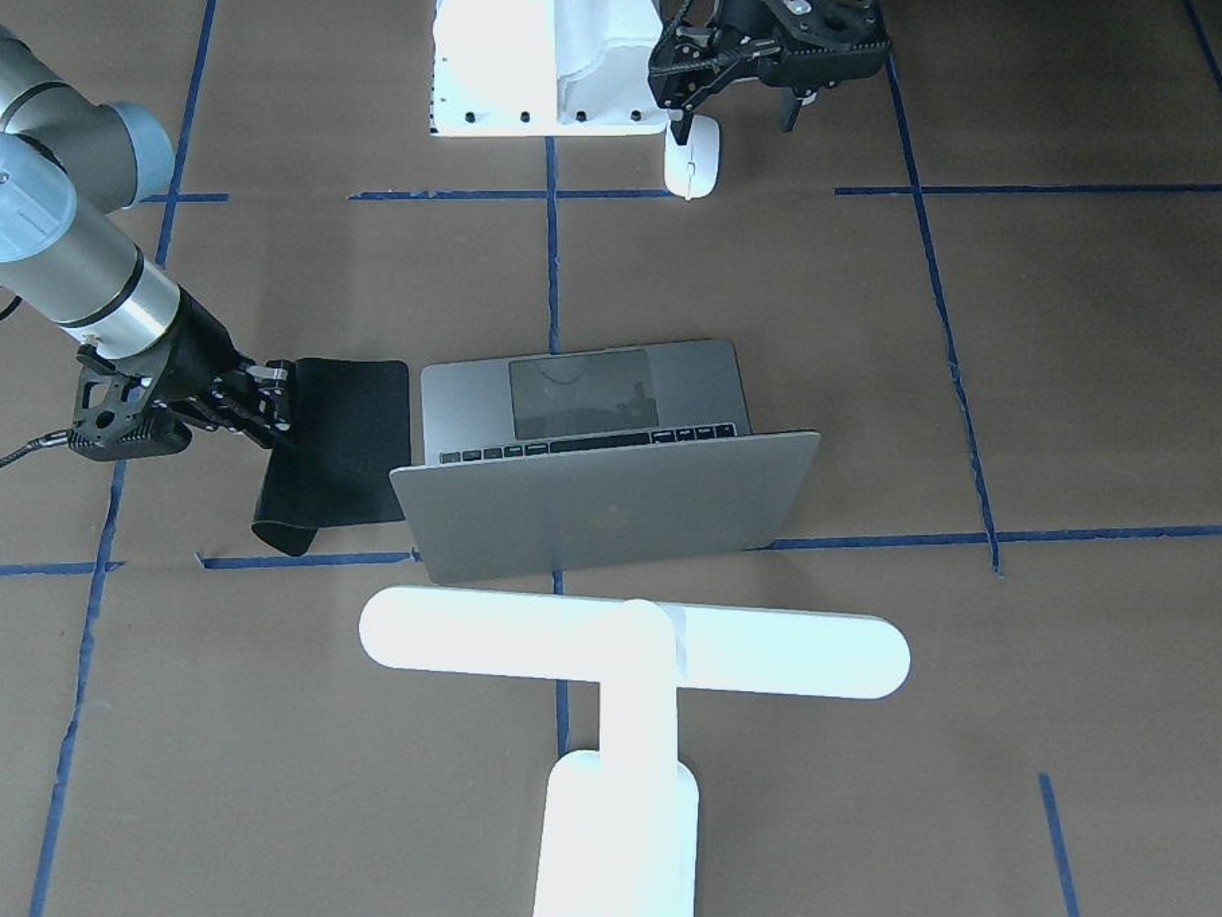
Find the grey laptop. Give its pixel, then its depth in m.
(636, 457), 0.655 m
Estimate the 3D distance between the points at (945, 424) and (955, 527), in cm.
10.8
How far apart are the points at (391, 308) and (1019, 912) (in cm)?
76.5
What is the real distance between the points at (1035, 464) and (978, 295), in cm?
19.4
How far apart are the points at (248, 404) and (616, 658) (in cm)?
44.0
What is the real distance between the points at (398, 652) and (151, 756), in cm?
42.5
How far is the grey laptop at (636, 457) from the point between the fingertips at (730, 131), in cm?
29.0
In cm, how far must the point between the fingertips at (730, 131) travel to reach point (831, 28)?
18.0
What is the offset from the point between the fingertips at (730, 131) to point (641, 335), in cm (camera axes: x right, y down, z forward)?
-6.8, 14.5, 17.8
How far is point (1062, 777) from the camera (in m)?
0.776
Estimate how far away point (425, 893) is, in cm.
72.1
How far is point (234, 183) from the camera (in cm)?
98.1
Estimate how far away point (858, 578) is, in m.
0.840
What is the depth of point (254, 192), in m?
0.979
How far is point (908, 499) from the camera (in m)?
0.877
